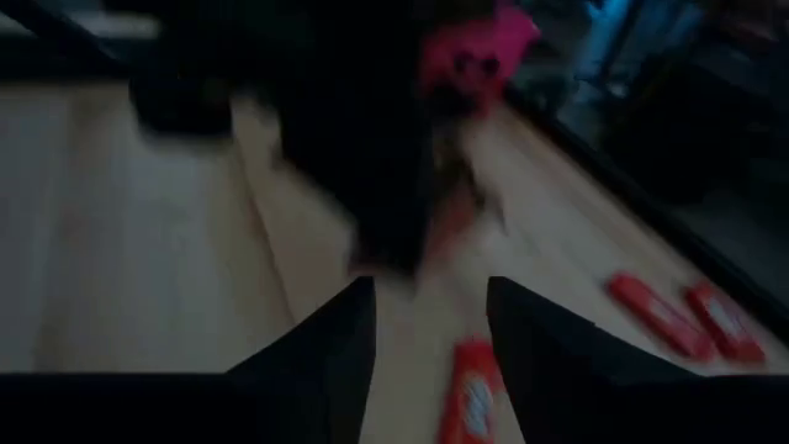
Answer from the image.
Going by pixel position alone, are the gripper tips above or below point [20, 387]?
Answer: Above.
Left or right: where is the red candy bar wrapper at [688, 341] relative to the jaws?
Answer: Right.
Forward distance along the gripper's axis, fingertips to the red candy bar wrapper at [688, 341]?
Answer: About 7 in.
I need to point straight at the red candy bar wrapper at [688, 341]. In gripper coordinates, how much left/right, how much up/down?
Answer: Right by 9 in and down by 5 in.
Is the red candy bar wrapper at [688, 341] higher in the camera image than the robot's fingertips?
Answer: No.
